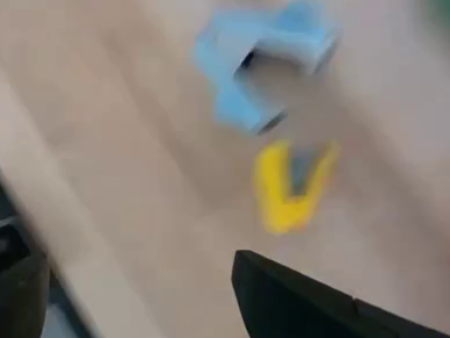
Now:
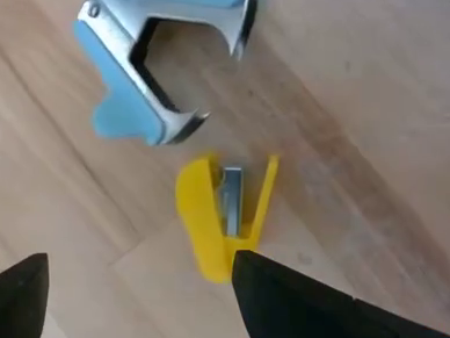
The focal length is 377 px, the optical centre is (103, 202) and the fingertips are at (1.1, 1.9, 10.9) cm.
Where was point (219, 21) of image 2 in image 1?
[309, 47]
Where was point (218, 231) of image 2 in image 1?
[280, 200]
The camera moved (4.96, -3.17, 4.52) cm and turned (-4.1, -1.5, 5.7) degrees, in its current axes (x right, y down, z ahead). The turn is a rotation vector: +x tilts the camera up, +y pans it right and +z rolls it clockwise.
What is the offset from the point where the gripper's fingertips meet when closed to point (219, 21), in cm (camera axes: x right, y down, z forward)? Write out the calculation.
Match in image 1: (309, 47)
Lens distortion: small
Without the rotation = (309, 47) rotated by (4.1, 1.5, -5.7) degrees = (311, -10)
Shift in x = 311 − 219 = 92 px
Pixels from centre = 311 − 103 = 208 px
Depth = (focal length × move right − pixels from centre × move ahead) / shift = (377 × 4.96 − 208 × 4.52) / 92 = (1869.92 − 940.16) / 92 = 929.76 / 92 = 10.1 cm
Right of the camera = (x − centre x) × depth / focal length = (219 − 103) × 10.1 / 377 = 3.1 cm
Down from the camera = (y − centre y) × depth / focal length = (21 − 202) × 10.1 / 377 = -4.8 cm
From the fingertips = (right, down, depth) − fingertips = (3.1, -4.8, 10.1) − (1.1, 1.9, 10.9) = (2.0, -6.7, -0.8) cm
Between the fingers? no
